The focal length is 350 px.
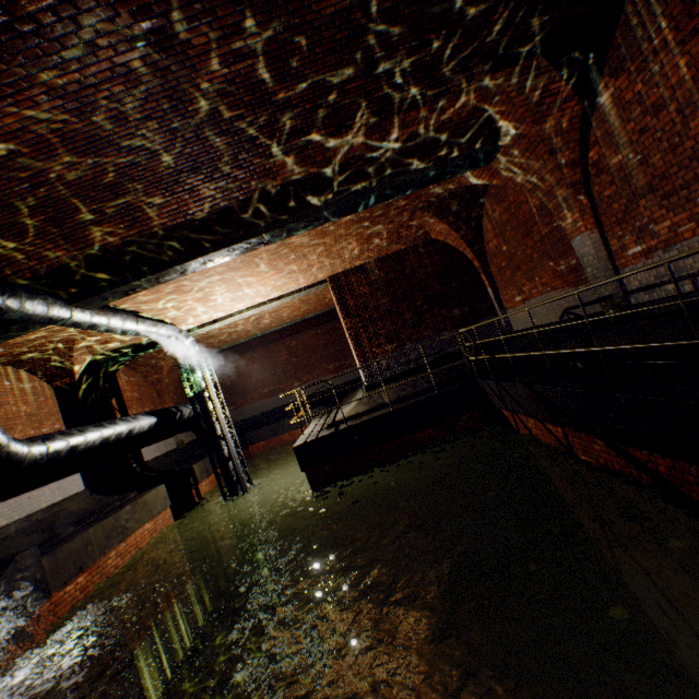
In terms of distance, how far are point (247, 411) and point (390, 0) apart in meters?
20.3

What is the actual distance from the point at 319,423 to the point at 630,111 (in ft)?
33.7

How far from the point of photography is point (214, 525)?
12.9 meters

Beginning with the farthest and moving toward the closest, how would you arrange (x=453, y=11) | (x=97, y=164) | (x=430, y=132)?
(x=430, y=132) → (x=97, y=164) → (x=453, y=11)

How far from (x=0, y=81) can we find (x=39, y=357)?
9.54 metres

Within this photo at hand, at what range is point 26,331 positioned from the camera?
6992 mm

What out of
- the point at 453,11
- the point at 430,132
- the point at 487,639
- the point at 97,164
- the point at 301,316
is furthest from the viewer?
the point at 301,316

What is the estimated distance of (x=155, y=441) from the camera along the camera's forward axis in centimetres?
1502

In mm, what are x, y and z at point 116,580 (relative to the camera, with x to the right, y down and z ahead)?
(-5410, 5360, 8109)

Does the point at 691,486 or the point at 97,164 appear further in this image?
the point at 97,164

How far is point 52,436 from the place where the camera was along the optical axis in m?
7.56

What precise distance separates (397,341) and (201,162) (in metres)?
7.78

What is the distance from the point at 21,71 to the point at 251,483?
1108 cm

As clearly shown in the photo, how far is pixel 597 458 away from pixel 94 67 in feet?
24.4

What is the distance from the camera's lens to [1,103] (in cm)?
311

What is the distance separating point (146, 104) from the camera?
372 cm

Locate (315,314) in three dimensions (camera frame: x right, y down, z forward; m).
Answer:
(-1.63, -1.68, 16.56)

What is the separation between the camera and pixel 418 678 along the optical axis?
7.10 m

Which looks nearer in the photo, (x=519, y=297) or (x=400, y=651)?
(x=400, y=651)

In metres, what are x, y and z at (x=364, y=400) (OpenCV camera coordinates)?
(0.46, 1.57, 10.79)

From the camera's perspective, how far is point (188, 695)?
832cm

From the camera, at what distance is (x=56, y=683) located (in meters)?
6.20
